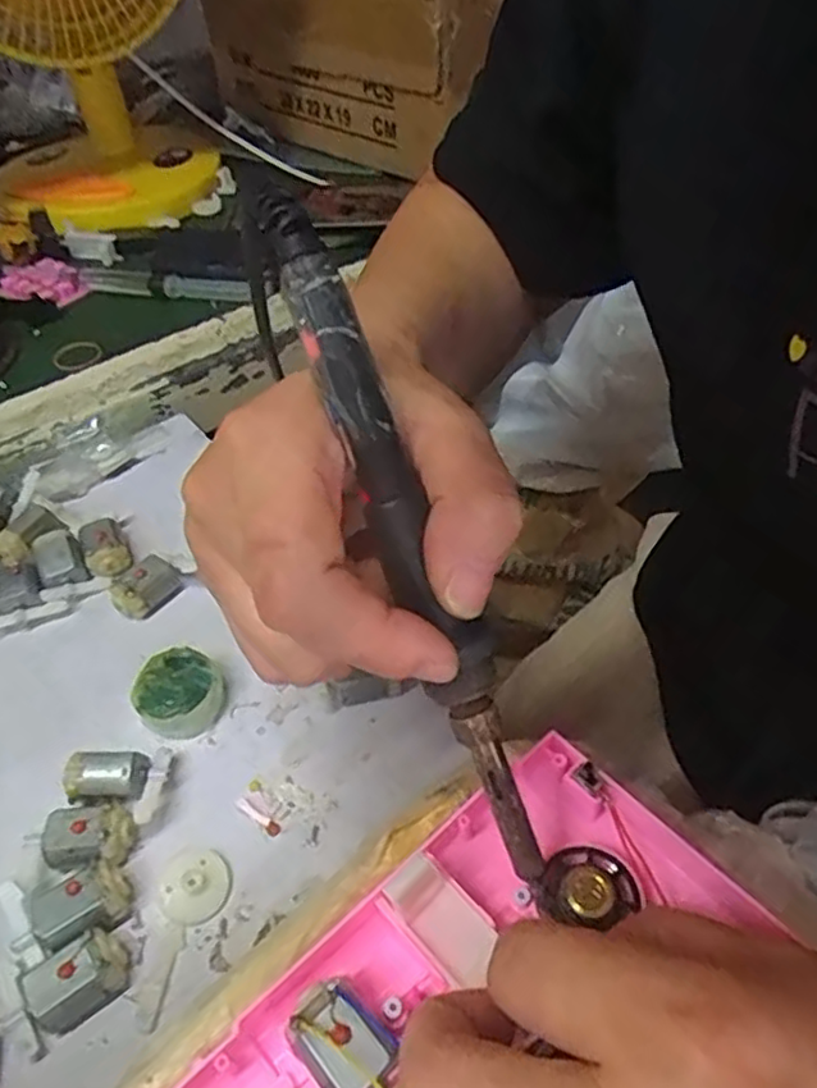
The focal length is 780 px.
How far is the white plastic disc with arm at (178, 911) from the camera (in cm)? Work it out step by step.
Edge pixels: (227, 860), (137, 1017)
Real span ≈ 5.8 cm
Span in pixels = √((227 − 137)² + (1017 − 860)²) = 181 px
Distance from the camera = focal length × real span / span in pixels = 780 × 5.8 / 181 = 25.0 cm
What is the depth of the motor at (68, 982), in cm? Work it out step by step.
Edge pixels: (27, 1014), (128, 948)
Real span ≈ 3.7 cm
Span in pixels = √((128 − 27)² + (1014 − 948)²) = 121 px
Distance from the camera = focal length × real span / span in pixels = 780 × 3.7 / 121 = 23.9 cm
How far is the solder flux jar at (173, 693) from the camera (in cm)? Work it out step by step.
Edge pixels: (130, 693), (227, 693)
Real span ≈ 3.8 cm
Span in pixels = 227 − 130 = 97 px
Distance from the camera = focal length × real span / span in pixels = 780 × 3.8 / 97 = 30.6 cm
